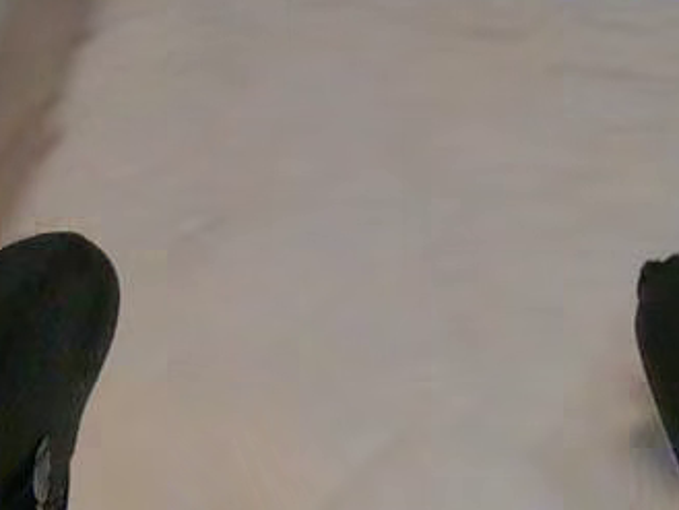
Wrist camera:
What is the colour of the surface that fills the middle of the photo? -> The surface is a pale greyish beige.
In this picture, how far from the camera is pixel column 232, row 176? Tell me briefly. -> Roughly 24.0 inches.
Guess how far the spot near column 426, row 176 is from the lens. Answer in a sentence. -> I'd say 23.1 inches.
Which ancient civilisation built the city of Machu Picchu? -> The Inca civilisation
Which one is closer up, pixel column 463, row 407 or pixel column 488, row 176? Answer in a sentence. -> The nearer one is pixel column 463, row 407.
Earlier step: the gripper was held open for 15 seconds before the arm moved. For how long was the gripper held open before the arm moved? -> 15 seconds
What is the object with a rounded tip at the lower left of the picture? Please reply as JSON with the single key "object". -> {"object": "gripper finger"}
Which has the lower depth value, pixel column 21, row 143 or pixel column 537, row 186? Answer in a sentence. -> Pixel column 537, row 186 is nearer.
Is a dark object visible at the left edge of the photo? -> Yes, a dark object is visible at the left edge.
